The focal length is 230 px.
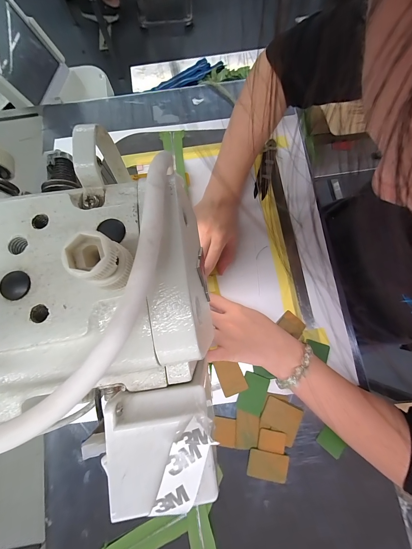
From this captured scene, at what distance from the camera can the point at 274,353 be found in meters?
0.29

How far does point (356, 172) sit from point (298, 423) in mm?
719

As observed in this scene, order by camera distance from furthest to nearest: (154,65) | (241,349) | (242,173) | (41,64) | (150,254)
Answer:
(154,65) → (41,64) → (242,173) → (241,349) → (150,254)

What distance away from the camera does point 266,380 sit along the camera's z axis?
1.083 feet

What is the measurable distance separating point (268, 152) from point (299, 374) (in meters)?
0.34

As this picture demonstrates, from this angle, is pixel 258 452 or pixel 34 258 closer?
pixel 34 258

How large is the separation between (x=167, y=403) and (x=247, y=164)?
0.34 metres

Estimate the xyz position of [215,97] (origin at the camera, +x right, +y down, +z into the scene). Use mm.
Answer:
(18, -326, 428)

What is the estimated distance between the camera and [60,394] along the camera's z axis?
0.241 feet

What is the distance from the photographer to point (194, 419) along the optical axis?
97mm

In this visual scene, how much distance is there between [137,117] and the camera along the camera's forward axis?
1.382 feet

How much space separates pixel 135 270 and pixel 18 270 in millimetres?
56

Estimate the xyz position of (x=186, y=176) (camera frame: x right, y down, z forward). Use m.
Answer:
(-0.032, -0.162, 0.383)

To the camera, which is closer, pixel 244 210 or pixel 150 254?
pixel 150 254

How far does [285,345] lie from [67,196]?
0.896 feet

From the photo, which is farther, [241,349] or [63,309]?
[241,349]

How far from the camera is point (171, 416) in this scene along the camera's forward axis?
10.1 cm

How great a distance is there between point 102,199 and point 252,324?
23.8cm

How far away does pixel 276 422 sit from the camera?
1.055 feet

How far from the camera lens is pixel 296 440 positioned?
1.049 ft

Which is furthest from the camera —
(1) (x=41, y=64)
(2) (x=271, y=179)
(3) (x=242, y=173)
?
(1) (x=41, y=64)

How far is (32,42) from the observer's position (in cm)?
48.7

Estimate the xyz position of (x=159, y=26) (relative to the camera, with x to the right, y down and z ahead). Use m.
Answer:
(-0.305, -1.628, 1.527)
